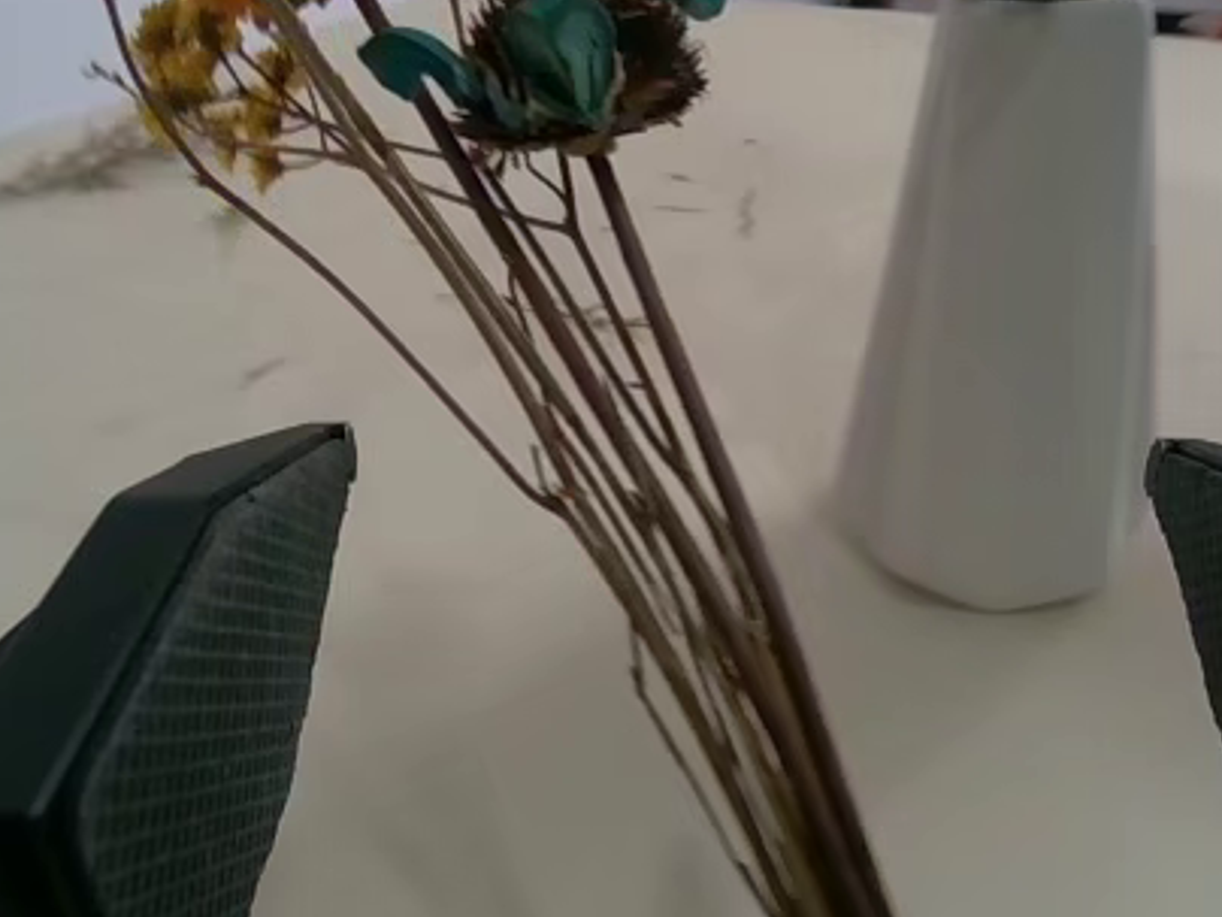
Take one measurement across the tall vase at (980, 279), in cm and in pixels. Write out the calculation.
Physical size ~ 6.0 cm
Edges: (887, 259), (1150, 317)
Size in pixels = sqrt((1150 - 887)**2 + (317 - 259)**2) = 269 px
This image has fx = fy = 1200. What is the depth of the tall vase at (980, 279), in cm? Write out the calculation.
Distance from the camera = focal length * physical size / size in pixels = 1200 * 6.0 / 269 = 26.8 cm
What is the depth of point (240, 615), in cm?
7.7
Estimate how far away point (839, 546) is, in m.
0.311
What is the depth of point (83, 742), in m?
0.060
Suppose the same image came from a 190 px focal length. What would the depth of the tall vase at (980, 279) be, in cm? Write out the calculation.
Distance from the camera = focal length * physical size / size in pixels = 190 * 6.0 / 269 = 4.2 cm
